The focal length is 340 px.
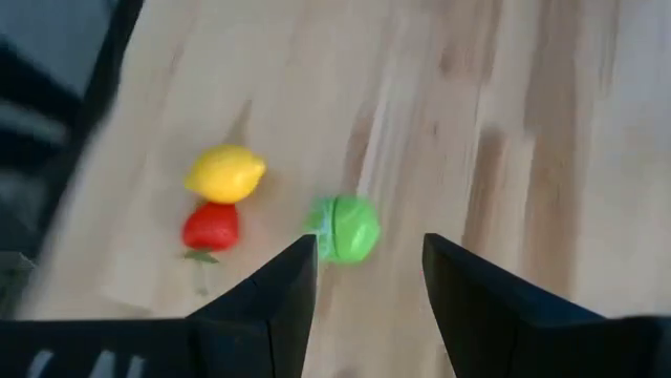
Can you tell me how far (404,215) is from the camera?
26.6 centimetres

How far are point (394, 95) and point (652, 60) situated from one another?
0.219 m

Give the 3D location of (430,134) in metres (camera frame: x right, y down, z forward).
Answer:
(0.072, -0.045, 0.277)

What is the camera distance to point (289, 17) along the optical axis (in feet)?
0.986

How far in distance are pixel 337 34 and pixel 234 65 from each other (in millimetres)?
93

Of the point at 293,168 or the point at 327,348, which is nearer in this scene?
the point at 327,348

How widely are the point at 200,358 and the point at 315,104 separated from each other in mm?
264

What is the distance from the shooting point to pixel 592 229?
0.260 meters

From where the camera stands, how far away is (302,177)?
0.898 ft

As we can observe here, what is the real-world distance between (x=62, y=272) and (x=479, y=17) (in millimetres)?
405

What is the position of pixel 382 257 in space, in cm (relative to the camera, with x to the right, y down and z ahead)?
(3.1, 5.2, 26.1)

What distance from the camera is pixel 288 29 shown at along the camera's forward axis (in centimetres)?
29.8

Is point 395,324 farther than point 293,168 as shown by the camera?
No

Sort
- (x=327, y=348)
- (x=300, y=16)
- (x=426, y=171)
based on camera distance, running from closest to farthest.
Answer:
(x=327, y=348) → (x=426, y=171) → (x=300, y=16)

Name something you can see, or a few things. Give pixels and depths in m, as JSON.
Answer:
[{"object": "green fruit", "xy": [345, 228], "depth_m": 0.230}]

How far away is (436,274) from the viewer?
0.093 metres

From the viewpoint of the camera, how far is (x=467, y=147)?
10.81 inches

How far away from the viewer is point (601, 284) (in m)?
0.252
